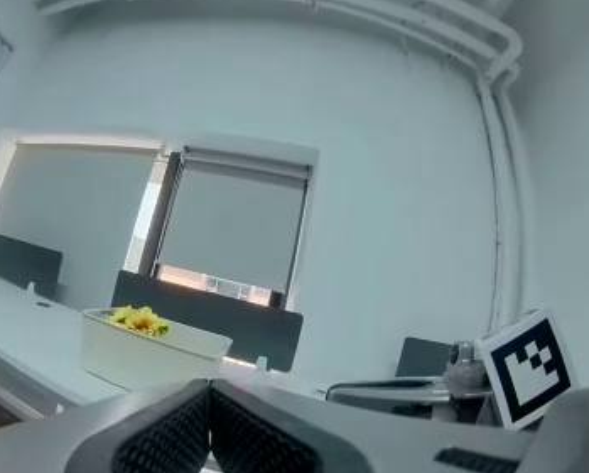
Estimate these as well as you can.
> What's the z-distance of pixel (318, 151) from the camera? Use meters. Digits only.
1.259
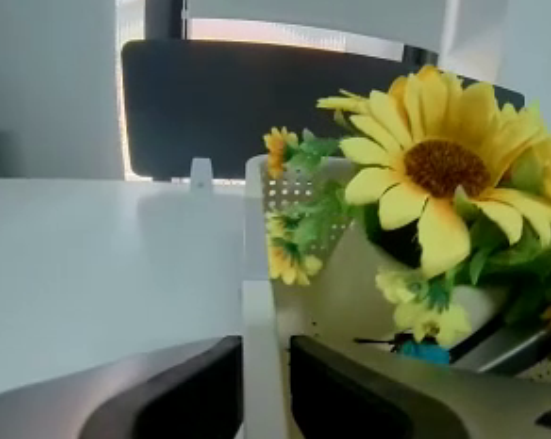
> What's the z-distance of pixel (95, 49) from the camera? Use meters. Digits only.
0.509
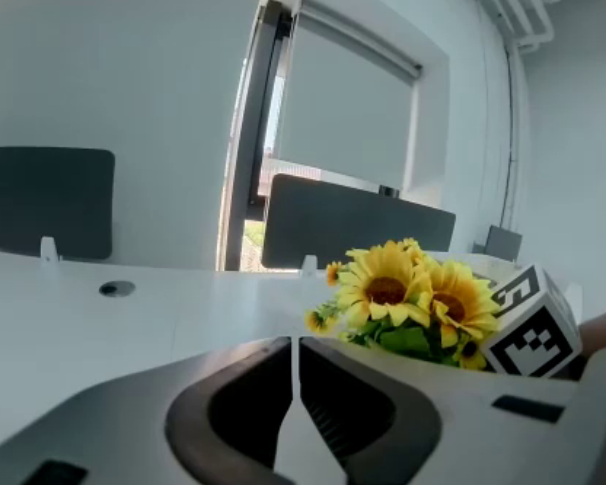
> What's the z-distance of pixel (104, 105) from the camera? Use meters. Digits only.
0.411
